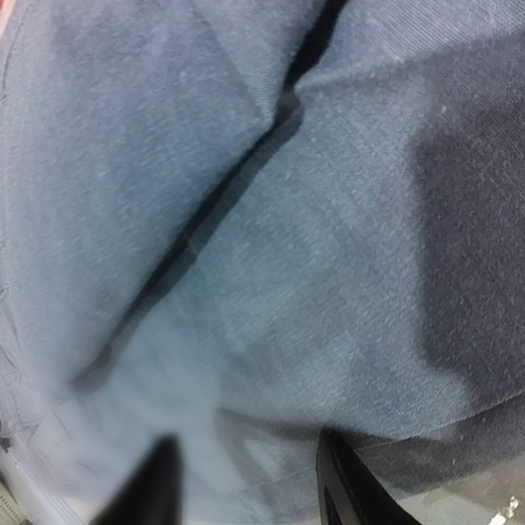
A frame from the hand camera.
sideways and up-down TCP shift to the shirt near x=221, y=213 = Left 0.3 in, up 2.2 in.
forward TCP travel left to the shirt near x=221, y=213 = 1.3 in.
